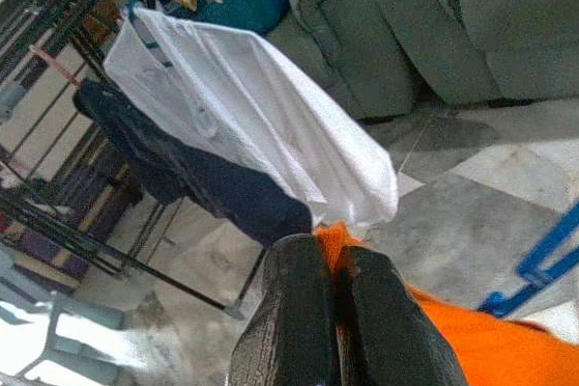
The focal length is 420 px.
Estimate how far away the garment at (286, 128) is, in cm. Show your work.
Actual size ≈ 56.2 cm
Edges: (121, 29), (397, 195)
Size in the image = sqrt((397 - 121)^2 + (195 - 29)^2) = 322 px
Distance = focal length * actual size / size in the image = 420 * 56.2 / 322 = 73.3 cm
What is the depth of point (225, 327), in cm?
121.0
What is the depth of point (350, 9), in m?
1.003
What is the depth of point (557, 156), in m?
0.936
